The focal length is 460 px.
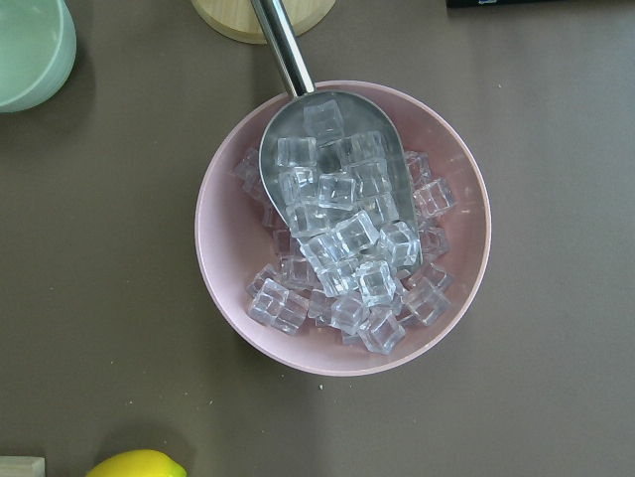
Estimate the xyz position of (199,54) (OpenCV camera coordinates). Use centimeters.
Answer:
(-11.0, -16.9, 42.4)

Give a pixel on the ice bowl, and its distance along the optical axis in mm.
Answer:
[341, 229], 316 mm

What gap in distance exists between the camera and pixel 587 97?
39.7 centimetres

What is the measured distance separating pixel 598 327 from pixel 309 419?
0.258 m

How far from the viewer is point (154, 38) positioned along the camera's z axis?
0.428 metres

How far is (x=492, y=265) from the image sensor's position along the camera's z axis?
1.293 ft

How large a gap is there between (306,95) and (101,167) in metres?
0.233

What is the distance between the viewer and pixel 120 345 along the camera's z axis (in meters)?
0.413

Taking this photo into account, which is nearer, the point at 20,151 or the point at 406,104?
the point at 406,104

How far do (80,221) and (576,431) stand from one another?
0.471 m

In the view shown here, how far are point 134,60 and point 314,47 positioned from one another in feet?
0.552

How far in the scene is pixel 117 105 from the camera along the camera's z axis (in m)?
0.427

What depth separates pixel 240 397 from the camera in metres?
0.403

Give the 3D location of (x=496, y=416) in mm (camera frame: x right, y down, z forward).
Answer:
(150, 152, 387)

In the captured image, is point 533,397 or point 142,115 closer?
point 533,397

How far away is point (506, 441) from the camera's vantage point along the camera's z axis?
1.262 ft

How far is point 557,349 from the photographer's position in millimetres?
386
